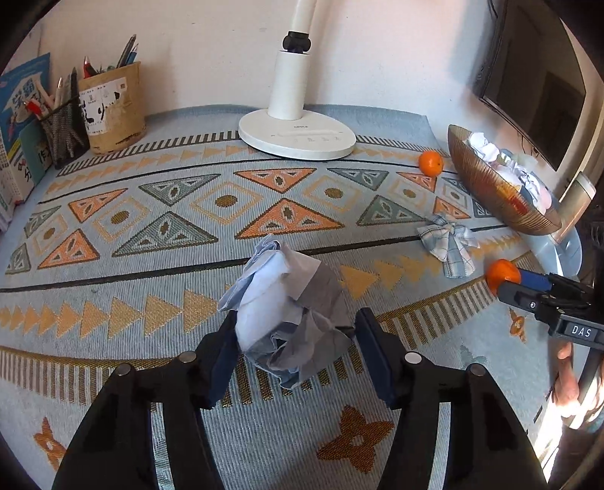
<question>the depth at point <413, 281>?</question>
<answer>16.4 cm</answer>
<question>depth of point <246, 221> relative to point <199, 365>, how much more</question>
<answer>10.6 cm</answer>
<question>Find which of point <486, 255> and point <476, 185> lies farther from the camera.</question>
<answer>point <476, 185></answer>
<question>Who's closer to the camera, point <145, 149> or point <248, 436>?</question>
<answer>point <248, 436></answer>
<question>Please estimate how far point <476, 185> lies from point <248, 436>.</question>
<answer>37.8 cm</answer>
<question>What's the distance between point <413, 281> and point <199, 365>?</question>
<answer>15.6 cm</answer>
